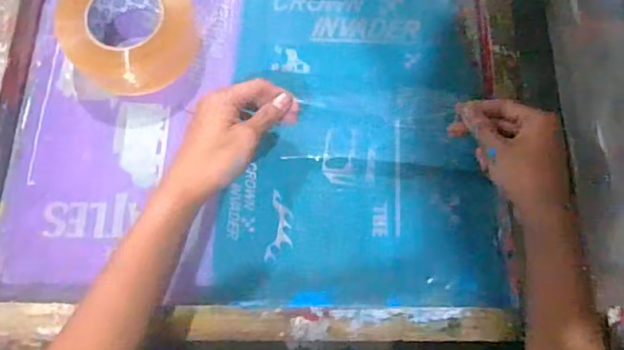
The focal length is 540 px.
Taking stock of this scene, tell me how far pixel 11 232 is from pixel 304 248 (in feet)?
0.941

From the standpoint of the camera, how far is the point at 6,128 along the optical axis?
55.8 centimetres

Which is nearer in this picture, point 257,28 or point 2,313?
point 2,313

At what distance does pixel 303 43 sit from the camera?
23.39 inches

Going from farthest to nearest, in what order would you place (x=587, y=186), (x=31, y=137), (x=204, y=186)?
(x=31, y=137) → (x=587, y=186) → (x=204, y=186)

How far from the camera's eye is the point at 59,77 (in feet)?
1.929

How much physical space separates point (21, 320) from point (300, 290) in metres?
0.245

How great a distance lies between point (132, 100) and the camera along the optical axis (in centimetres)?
58.1

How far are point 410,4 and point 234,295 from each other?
0.366m

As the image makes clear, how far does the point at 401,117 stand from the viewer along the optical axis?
0.558m

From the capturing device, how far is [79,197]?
55.5 centimetres

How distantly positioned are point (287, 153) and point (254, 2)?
188 millimetres

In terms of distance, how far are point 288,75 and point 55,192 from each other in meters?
0.266

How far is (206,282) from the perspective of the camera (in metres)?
0.533

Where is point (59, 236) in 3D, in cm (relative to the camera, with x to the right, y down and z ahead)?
(-24.7, 5.8, 54.8)

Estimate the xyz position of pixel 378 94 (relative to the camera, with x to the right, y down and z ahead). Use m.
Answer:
(0.072, -0.087, 0.570)

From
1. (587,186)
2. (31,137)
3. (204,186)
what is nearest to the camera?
(204,186)

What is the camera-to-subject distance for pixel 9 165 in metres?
0.565

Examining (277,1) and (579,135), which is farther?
(277,1)

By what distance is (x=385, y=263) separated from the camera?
0.537 metres

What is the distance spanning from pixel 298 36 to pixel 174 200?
252mm

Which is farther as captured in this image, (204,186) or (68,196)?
(68,196)

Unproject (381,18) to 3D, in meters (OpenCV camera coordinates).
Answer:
(0.079, -0.177, 0.594)
